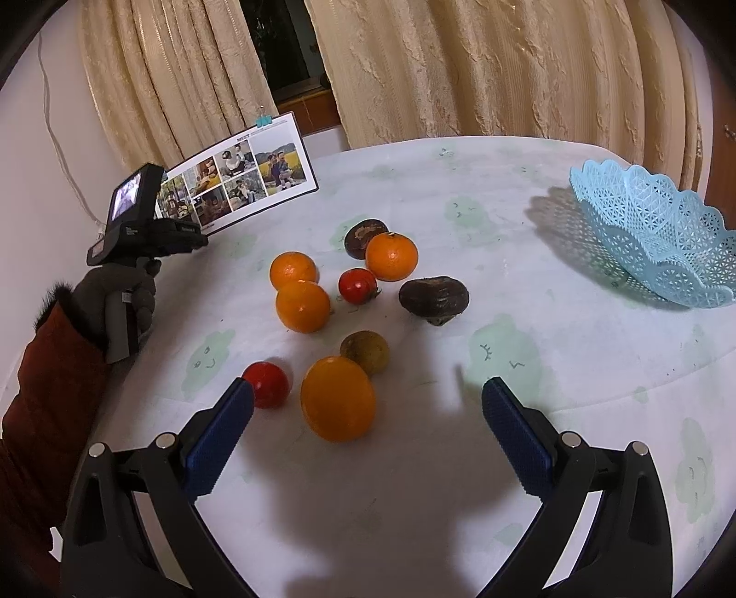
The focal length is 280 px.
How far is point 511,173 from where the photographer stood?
0.321 meters

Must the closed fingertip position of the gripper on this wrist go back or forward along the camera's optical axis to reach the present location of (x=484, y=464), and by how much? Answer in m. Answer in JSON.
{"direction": "back", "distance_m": 0.021}

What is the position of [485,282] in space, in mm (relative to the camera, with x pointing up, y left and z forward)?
(14, -87, 191)

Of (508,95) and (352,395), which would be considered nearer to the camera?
(352,395)

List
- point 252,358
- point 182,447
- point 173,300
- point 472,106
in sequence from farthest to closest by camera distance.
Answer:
point 472,106 → point 173,300 → point 252,358 → point 182,447

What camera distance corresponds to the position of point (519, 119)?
1.758 ft

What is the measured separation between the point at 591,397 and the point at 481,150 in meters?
0.429

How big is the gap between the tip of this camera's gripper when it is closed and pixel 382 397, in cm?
2.8

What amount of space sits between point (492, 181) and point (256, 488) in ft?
1.271

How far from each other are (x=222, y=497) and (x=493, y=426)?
14.9 cm

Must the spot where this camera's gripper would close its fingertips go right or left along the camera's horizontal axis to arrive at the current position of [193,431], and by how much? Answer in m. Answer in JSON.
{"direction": "left", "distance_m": 0.053}

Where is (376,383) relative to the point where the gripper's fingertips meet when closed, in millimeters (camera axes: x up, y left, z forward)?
(-10, -5, 28)

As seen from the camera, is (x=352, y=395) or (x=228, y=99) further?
(x=228, y=99)

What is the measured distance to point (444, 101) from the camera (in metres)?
0.584

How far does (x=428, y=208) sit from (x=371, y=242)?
11.6 centimetres

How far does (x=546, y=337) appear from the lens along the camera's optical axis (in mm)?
144

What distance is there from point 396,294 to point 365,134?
2.022ft

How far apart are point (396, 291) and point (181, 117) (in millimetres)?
847

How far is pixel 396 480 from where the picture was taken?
11.4 centimetres

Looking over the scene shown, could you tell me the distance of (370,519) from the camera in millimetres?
102

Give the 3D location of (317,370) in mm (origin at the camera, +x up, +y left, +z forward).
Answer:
(-34, 23, 135)

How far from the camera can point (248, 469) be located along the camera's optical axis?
5.16 inches

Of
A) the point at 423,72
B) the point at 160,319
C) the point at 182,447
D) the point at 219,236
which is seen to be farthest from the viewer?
the point at 423,72

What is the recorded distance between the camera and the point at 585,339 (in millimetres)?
134

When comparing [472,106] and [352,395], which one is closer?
[352,395]

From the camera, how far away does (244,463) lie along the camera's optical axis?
0.440ft

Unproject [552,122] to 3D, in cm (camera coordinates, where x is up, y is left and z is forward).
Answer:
(50.5, -52.7, 54.5)
